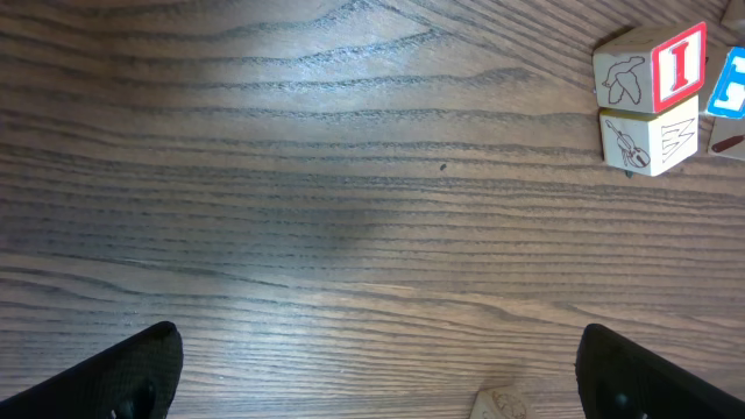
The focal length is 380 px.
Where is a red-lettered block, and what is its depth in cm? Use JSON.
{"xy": [650, 63], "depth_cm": 15.9}
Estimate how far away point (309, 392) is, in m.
0.204
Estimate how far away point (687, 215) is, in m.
0.255
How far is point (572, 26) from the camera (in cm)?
17.6
